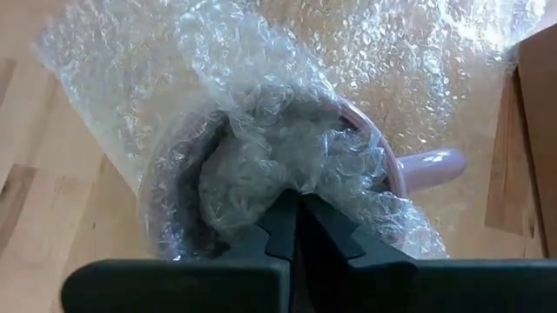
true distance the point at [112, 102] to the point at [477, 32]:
258 millimetres
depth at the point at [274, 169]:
101 millimetres
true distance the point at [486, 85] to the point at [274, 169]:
200 millimetres
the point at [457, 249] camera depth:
195 millimetres
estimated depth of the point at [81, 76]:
154 millimetres
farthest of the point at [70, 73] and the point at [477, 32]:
The point at [477, 32]
